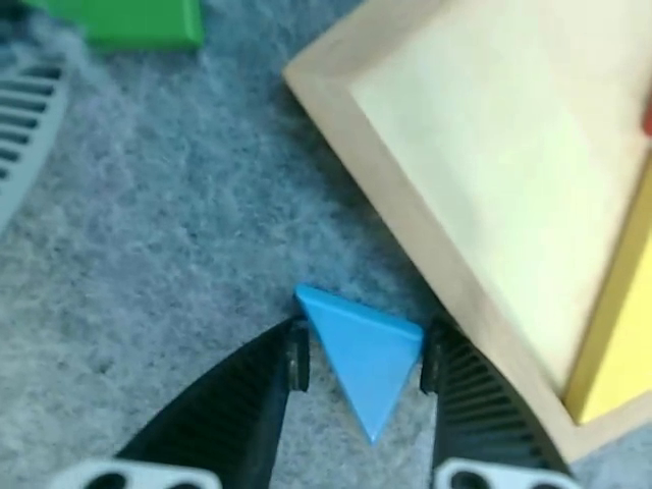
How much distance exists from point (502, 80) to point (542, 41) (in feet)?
0.036

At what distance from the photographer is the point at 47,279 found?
11.7cm

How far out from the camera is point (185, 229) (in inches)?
4.46

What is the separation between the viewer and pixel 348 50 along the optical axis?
9.2 centimetres

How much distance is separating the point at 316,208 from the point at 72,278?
0.213ft

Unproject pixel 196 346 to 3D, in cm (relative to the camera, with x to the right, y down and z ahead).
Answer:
(-3.8, 2.7, 12.2)

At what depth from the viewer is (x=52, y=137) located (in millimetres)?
74

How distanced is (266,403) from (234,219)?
0.045 metres

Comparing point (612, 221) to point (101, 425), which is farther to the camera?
point (101, 425)

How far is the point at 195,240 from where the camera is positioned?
0.374 feet

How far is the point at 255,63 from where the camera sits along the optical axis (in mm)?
102

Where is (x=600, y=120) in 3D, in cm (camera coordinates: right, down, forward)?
(5.8, -2.7, 10.2)

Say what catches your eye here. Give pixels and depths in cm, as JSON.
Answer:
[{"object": "light blue triangle", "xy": [362, 351], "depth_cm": 11.4}]

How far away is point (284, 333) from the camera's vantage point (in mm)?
109

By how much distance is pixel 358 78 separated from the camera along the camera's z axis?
9.6 cm

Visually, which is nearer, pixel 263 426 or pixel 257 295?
pixel 263 426

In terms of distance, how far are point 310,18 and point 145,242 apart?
0.216 ft
